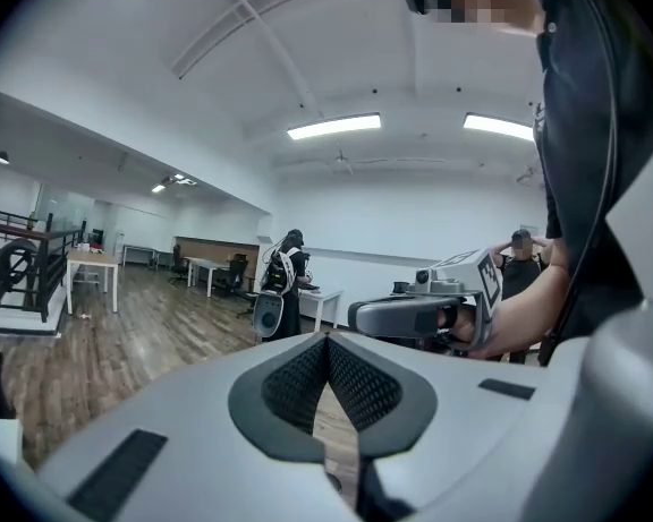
Measured from the camera, the spot at pixel (400, 229) is 2.84m away.
Measured from the camera, the spot at pixel (206, 160) is 2.03m away.
The camera's distance to the spot at pixel (465, 182) comes out to 2.46m.
Looking through the camera, the spot at pixel (449, 238) is about 2.57m away.
Seen from the camera, the spot at pixel (426, 143) lies at a depth of 2.23m.
Looking through the camera, the spot at pixel (400, 237) is about 2.84m away.
The estimated distance from the spot at pixel (400, 229) to the spot at pixel (449, 238) is 0.88m.
From the viewpoint of this photo, the spot at pixel (328, 160) is 3.03m away.
